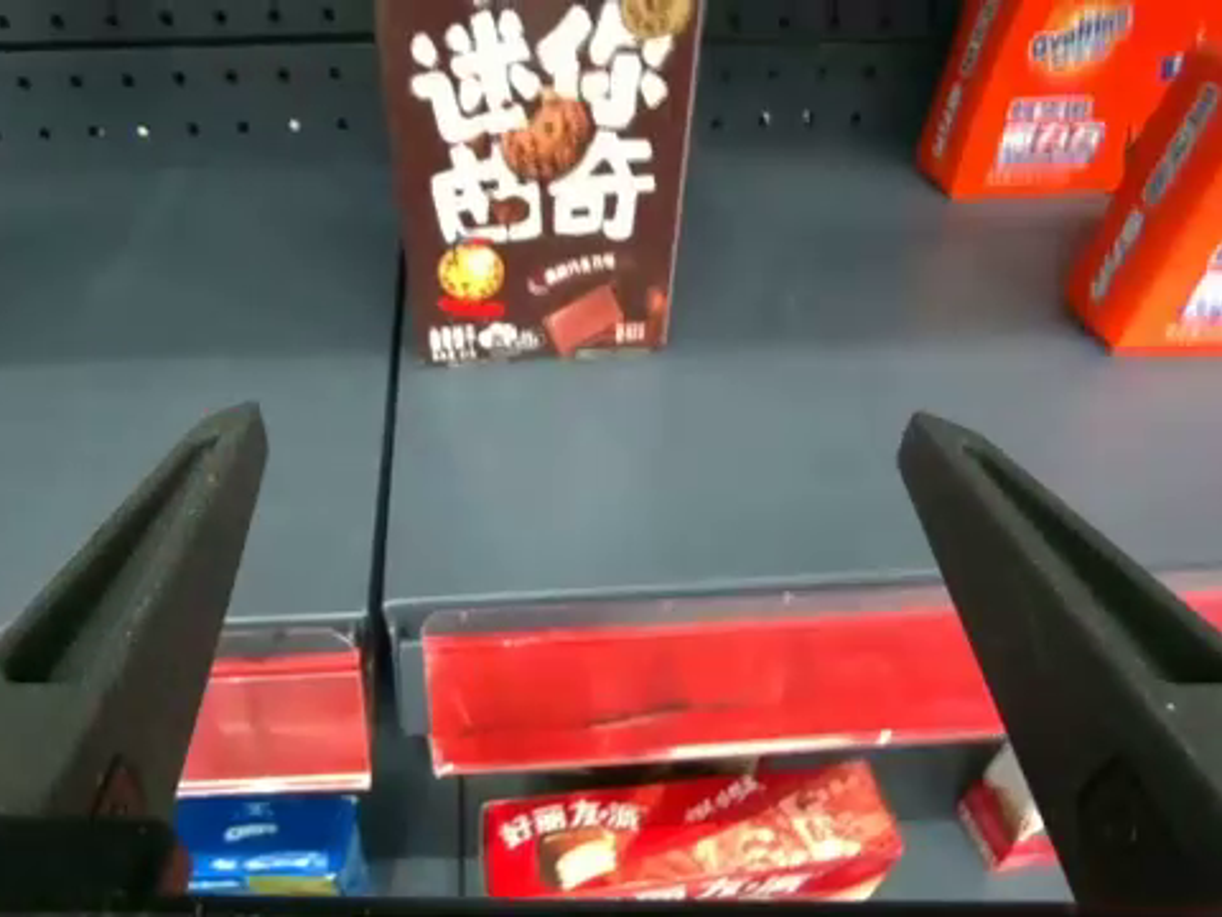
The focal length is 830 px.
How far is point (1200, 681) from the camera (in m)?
0.078
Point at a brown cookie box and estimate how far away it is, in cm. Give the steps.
Location: (540, 166)
Opposite edges: (395, 182), (681, 182)
Span in the image = 681 − 395 = 286 px
True span ≈ 8.9 cm
Depth = focal length × true span / span in the image = 830 × 8.9 / 286 = 25.8 cm
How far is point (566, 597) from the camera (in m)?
0.224
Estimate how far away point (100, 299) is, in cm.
33.5
